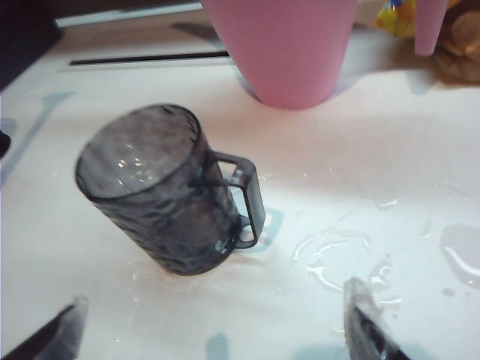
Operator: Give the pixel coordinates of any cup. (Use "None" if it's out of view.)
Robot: (157, 195)
